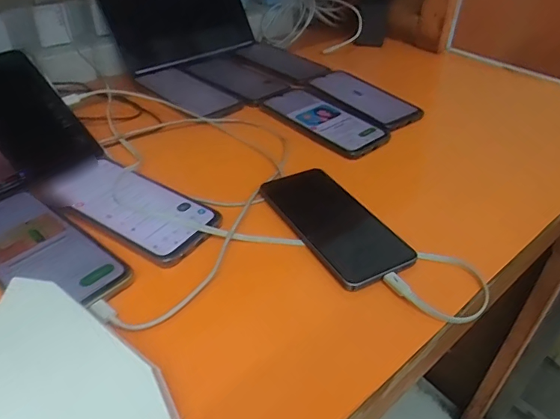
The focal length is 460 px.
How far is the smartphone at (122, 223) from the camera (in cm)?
44.2
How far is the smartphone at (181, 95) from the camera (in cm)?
66.9
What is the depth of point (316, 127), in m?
0.598
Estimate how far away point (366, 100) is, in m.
0.655
